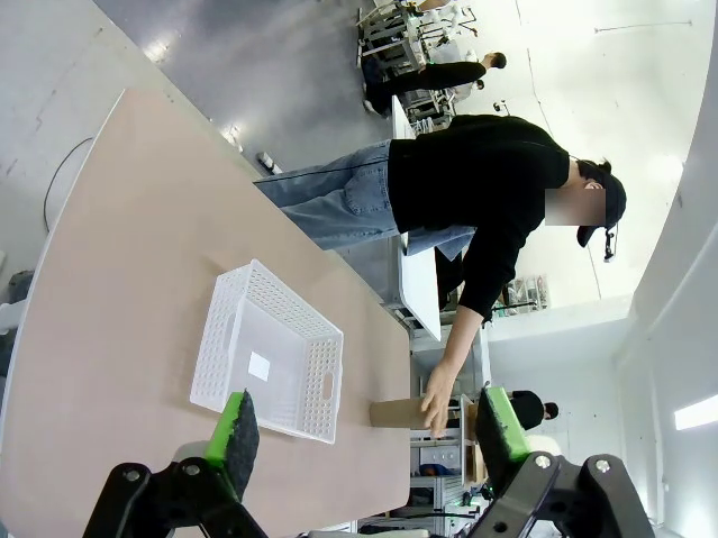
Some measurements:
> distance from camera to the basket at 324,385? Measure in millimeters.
It's roughly 718 millimeters from the lens.
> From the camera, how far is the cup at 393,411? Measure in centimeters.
96.6 centimeters from the camera.
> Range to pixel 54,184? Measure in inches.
That's 41.9 inches.
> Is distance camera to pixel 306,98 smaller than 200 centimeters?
Nope.
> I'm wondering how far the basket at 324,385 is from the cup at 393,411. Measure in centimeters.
About 32.3 centimeters, straight-line.
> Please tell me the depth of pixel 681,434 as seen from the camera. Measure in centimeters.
Approximately 253.0 centimeters.
